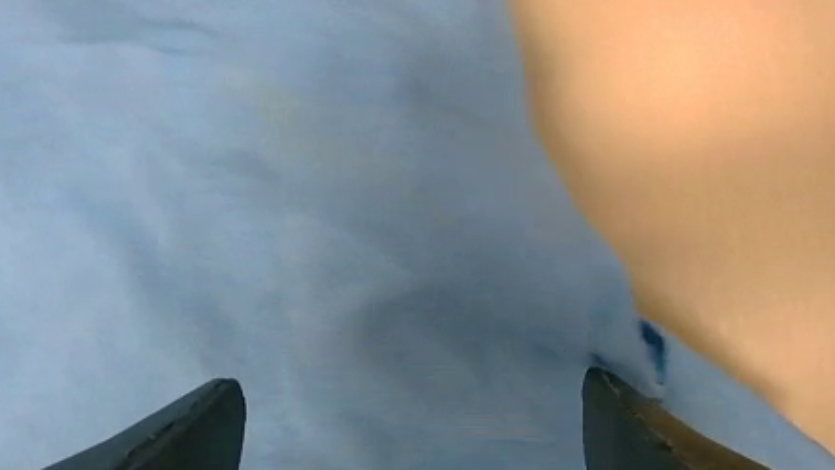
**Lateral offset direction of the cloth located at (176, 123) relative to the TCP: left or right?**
left

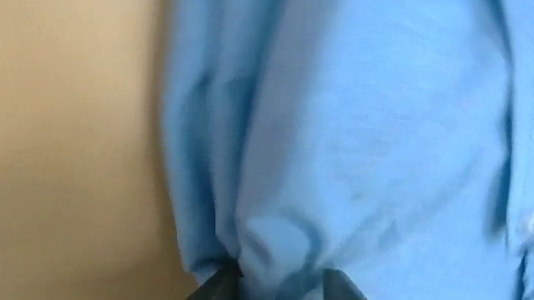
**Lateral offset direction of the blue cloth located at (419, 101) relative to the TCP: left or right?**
right

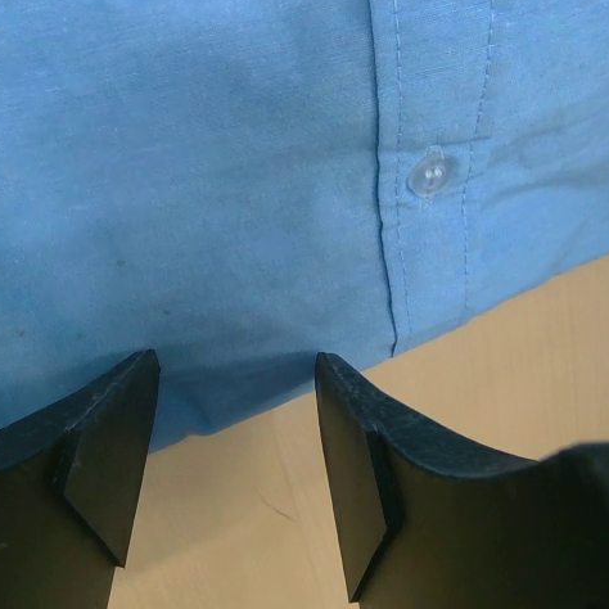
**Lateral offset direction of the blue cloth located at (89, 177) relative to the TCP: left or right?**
left

